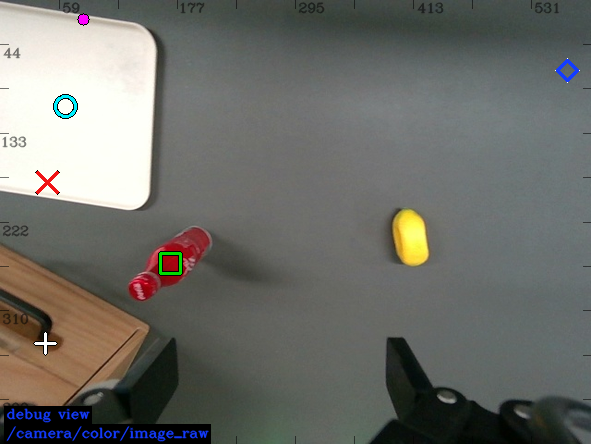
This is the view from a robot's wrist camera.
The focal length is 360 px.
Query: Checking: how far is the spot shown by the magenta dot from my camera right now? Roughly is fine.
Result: roughly 49 centimeters
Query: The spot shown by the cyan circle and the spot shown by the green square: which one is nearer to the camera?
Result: the spot shown by the green square
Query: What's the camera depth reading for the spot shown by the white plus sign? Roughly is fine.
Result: roughly 46 centimeters
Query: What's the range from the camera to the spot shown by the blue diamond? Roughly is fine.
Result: roughly 49 centimeters
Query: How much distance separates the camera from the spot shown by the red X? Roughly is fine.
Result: roughly 55 centimeters
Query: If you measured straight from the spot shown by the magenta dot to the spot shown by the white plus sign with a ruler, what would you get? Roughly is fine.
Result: roughly 44 centimeters
